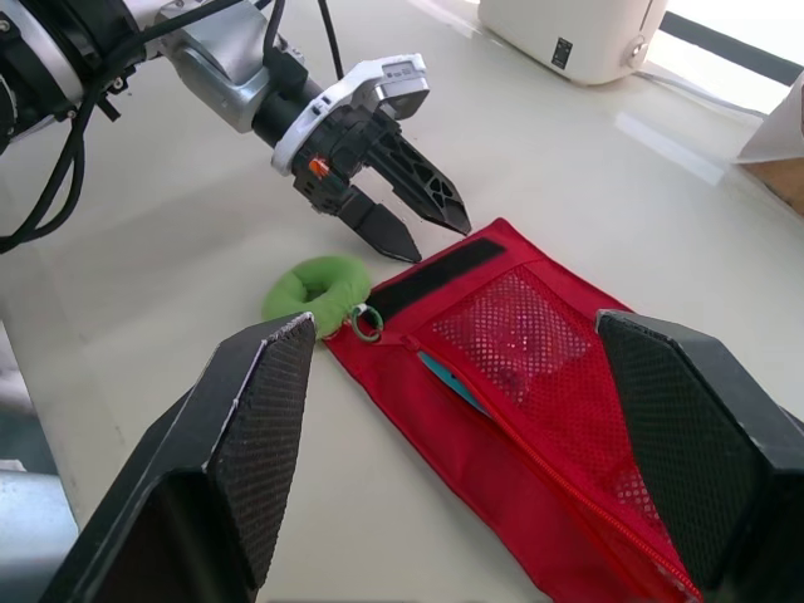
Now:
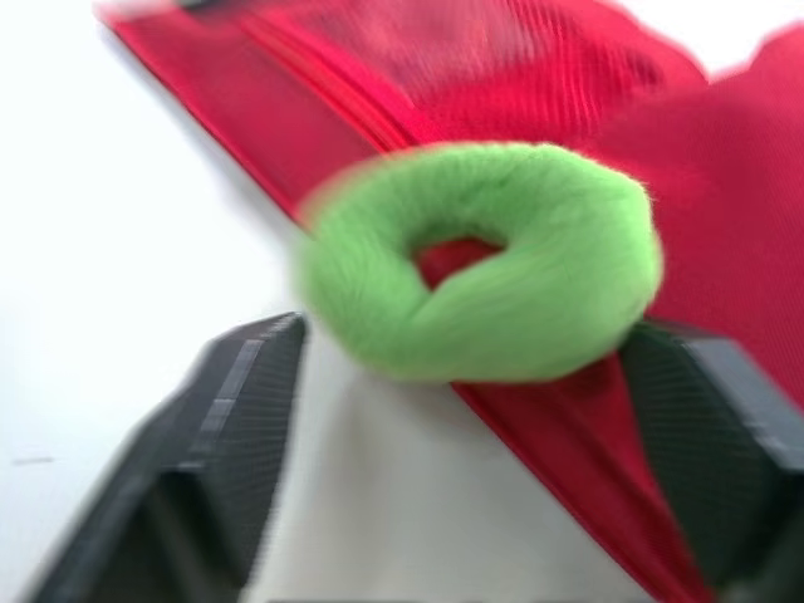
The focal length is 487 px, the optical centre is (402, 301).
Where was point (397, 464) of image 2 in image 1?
[386, 468]
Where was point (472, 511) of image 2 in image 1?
[418, 488]
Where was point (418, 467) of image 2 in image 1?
[395, 470]
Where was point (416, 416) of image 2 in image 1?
[394, 448]
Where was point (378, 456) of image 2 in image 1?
[378, 465]
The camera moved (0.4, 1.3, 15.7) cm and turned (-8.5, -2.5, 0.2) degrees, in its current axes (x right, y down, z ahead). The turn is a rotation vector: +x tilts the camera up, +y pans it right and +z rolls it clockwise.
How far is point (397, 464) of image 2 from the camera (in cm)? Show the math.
In image 1: (386, 468)
Lens distortion: small
With the camera's turn undone = (386, 468) rotated by (8.5, 2.5, -0.2) degrees = (408, 391)
Parallax in y = 391 - 464 = -73 px
Pixels from centre = 391 - 301 = 90 px
Depth = (focal length * move down - pixels from centre * move ahead) / parallax = (487 * 1.3 - 90 * 15.7) / (-73) = (633.1 - 1413) / (-73) = -779.9 / (-73) = 10.7 cm
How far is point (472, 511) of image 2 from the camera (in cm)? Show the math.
In image 1: (418, 488)
Lens distortion: small
With the camera's turn undone = (418, 488) rotated by (8.5, 2.5, -0.2) degrees = (439, 409)
Parallax in y = 409 - 511 = -102 px
Pixels from centre = 409 - 301 = 108 px
Depth = (focal length * move down - pixels from centre * move ahead) / parallax = (487 * 1.3 - 108 * 15.7) / (-102) = (633.1 - 1695.6) / (-102) = -1062.5 / (-102) = 10.4 cm
